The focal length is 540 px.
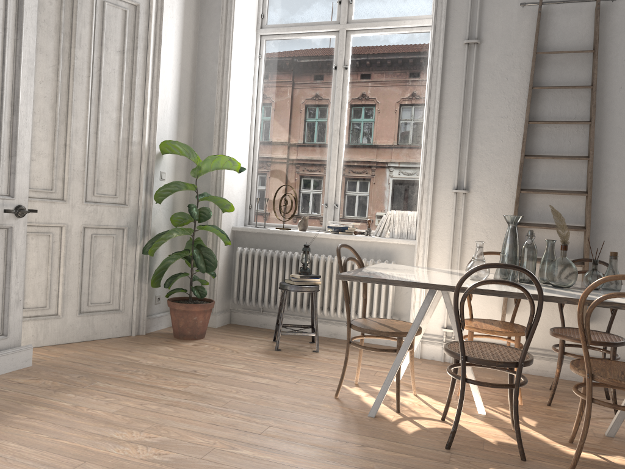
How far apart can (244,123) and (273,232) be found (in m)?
1.13

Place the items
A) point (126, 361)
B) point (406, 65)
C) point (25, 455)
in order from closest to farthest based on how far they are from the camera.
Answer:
1. point (25, 455)
2. point (126, 361)
3. point (406, 65)

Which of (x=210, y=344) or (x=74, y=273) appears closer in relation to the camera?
(x=74, y=273)

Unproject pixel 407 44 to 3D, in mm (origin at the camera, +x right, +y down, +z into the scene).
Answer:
(860, -1764, 4903)

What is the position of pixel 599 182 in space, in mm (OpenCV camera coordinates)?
(2091, -410, 3941)

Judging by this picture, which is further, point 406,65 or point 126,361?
point 406,65

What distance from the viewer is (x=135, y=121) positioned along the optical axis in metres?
4.35

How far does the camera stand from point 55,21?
3.87m

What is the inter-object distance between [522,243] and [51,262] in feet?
11.5

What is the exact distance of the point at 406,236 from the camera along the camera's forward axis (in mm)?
4687

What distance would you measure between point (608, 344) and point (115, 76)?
3.93 m

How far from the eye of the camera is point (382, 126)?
16.4 ft

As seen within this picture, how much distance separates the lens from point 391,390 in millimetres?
3469

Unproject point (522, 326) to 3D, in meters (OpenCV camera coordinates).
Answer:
(1.38, 0.58, 3.57)

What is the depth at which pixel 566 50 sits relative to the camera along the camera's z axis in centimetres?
401

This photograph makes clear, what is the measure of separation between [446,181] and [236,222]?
206cm

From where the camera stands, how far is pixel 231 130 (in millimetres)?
5026

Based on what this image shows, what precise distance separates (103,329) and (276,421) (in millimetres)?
2092

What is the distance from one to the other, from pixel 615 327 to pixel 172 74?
4070mm

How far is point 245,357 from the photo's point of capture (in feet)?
13.2

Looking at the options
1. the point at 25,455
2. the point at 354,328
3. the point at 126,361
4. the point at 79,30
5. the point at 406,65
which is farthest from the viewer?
the point at 406,65

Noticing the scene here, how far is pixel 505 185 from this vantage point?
4159mm

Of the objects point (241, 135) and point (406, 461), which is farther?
point (241, 135)
